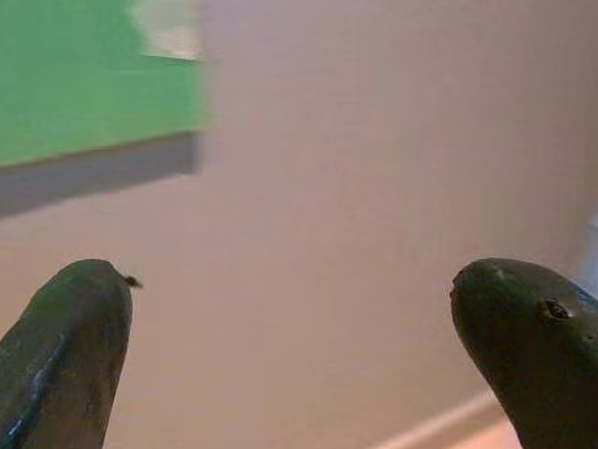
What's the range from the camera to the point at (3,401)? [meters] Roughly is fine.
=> 0.06m.
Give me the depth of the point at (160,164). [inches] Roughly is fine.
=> 16in.
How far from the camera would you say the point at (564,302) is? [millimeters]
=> 78mm.
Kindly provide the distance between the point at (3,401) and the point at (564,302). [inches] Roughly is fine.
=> 3in.
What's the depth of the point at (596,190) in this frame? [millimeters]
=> 840mm.
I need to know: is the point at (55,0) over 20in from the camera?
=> No.
